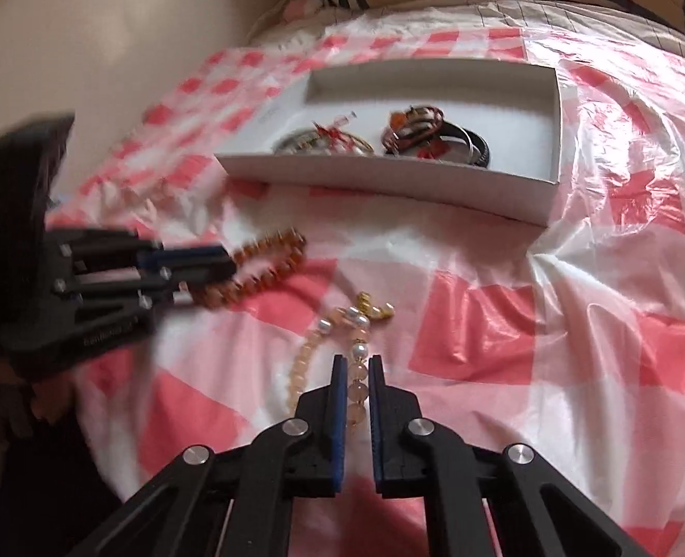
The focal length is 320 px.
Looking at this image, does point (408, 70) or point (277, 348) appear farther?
point (408, 70)

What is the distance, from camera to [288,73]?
1.606 ft

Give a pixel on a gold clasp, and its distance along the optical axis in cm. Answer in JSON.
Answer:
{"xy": [372, 310], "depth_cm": 15.7}

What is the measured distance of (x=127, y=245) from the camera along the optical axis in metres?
0.157

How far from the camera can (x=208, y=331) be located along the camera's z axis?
0.163m

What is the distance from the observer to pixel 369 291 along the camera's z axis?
167mm

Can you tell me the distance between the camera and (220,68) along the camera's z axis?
0.603m

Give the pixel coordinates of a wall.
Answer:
(97, 45)

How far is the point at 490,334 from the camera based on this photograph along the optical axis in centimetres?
13.1

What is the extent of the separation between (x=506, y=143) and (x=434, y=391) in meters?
0.198

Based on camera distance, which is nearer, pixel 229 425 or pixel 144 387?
pixel 229 425

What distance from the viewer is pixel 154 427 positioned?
0.124 meters

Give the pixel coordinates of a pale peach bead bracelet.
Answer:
(303, 361)

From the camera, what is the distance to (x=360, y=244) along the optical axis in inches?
7.51

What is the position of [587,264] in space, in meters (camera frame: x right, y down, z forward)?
(0.130, -0.009, 0.133)

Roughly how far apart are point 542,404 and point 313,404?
84mm

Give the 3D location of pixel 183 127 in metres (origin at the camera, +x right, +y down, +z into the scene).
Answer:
(-0.290, -0.274, 0.478)

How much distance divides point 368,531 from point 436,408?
5.5 centimetres

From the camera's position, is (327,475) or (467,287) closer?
(327,475)

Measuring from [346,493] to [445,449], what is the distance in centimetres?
5.6
